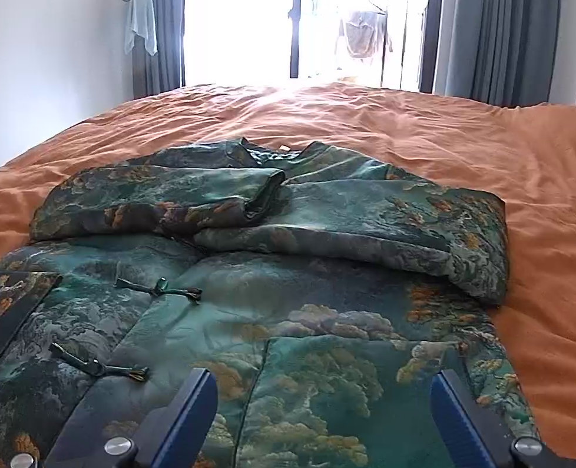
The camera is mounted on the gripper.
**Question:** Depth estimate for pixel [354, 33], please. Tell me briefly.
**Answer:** Around 2.473m.

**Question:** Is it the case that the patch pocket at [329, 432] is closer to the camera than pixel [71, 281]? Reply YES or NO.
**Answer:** YES.

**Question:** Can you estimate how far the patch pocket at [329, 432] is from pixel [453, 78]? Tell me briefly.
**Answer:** Roughly 2.379m.

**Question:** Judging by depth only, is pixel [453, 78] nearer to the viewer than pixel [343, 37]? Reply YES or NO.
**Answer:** YES.

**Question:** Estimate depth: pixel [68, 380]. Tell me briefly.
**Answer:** Roughly 0.179m.

